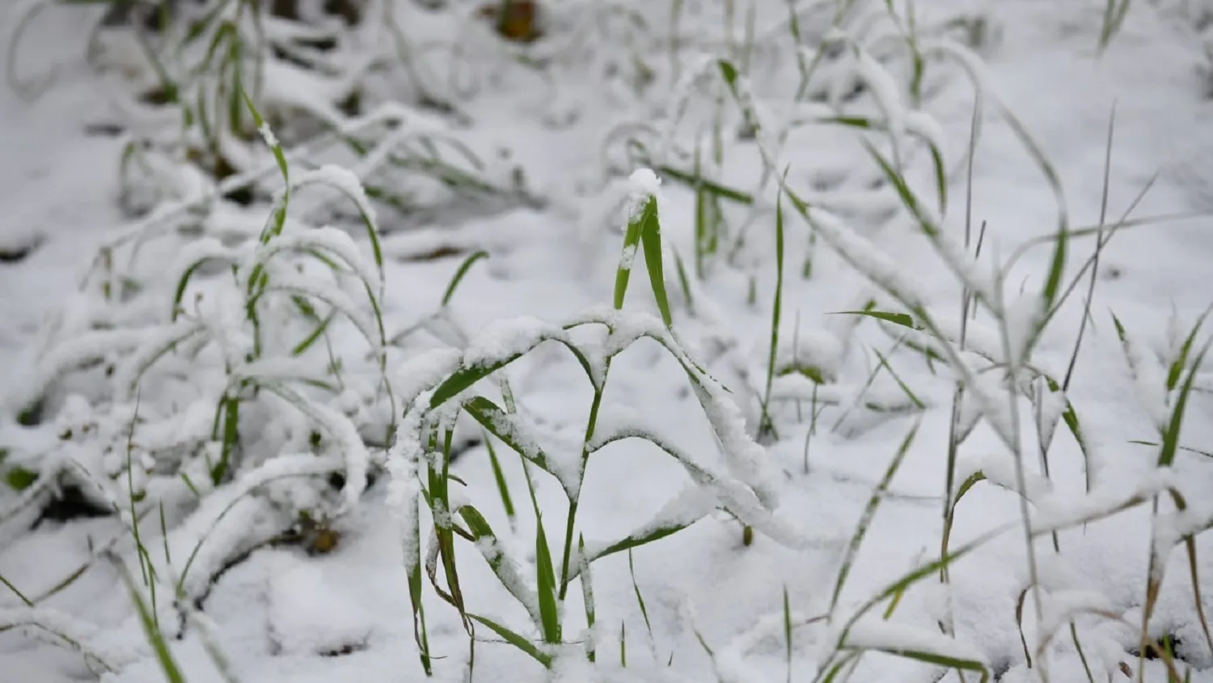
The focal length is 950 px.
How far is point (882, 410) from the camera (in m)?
0.616
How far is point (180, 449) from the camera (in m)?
0.609
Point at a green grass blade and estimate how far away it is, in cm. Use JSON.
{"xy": [868, 515], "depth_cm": 42.9}
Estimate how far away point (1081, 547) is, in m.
0.508
